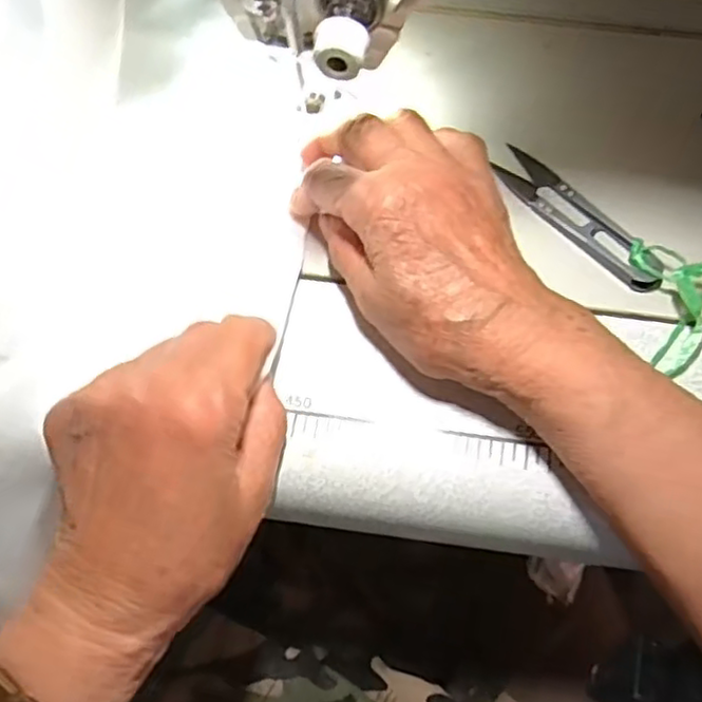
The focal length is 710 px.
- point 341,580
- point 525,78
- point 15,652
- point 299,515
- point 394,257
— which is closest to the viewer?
point 15,652

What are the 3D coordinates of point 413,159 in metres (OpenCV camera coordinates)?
(0.026, -0.079, 0.297)

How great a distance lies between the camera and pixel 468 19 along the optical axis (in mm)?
392

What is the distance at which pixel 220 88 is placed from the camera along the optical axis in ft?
1.182

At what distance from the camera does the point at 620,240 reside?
33.3 centimetres

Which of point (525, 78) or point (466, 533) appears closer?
point (466, 533)

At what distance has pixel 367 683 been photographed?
0.452 metres

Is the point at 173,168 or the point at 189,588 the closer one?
the point at 189,588

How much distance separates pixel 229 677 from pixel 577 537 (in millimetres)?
266

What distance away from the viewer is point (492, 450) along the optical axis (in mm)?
298

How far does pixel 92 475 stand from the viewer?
0.244m

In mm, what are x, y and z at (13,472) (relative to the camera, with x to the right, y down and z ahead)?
(-148, 54, 320)

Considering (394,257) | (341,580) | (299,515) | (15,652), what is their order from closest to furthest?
(15,652)
(394,257)
(299,515)
(341,580)

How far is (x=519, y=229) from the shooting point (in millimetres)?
343

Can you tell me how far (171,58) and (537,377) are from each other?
9.24 inches

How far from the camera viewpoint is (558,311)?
0.911 ft

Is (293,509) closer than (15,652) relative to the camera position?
No

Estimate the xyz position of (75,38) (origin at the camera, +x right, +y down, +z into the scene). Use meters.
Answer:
(-0.112, -0.127, 0.300)

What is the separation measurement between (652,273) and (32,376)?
0.917 ft

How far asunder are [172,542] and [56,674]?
0.056m

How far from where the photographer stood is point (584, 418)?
0.260 meters

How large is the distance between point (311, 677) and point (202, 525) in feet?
0.812

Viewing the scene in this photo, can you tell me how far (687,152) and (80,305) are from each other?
299 millimetres
